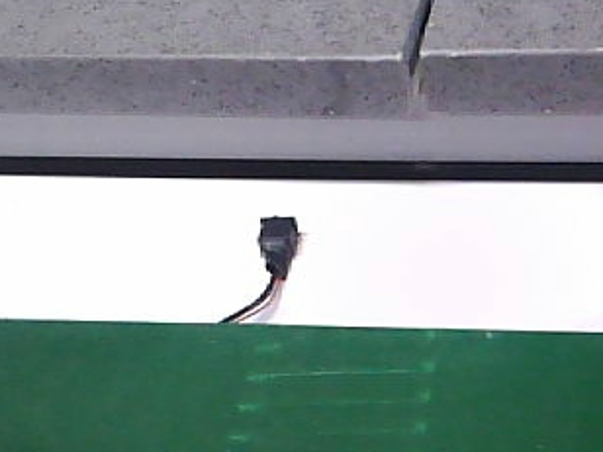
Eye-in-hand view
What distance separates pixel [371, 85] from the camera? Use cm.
It's roughly 53.2 cm from the lens.
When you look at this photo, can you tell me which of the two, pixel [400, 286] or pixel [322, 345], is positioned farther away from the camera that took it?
Pixel [400, 286] is farther.
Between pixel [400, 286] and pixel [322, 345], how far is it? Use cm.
It comes to 12.2 cm.
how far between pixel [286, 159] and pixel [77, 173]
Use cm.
About 14.1 cm.
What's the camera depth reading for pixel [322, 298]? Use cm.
Close to 53.2 cm.
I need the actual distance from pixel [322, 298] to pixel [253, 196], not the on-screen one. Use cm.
About 10.3 cm apart.
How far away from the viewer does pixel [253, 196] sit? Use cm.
Pixel [253, 196] sits about 60.7 cm away.
